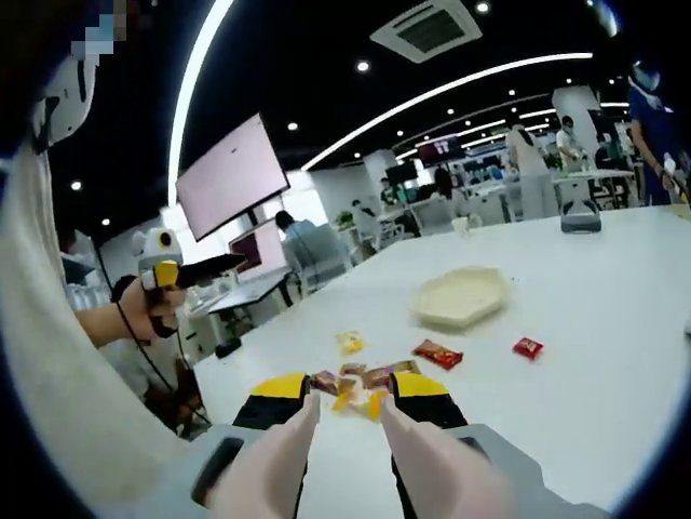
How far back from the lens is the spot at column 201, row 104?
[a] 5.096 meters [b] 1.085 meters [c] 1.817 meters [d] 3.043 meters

c

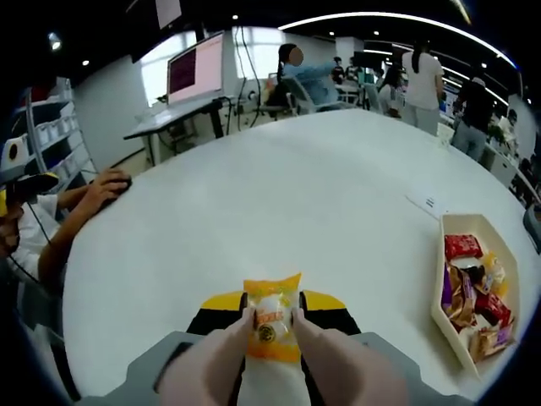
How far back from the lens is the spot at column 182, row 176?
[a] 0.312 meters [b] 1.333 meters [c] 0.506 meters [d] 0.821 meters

a

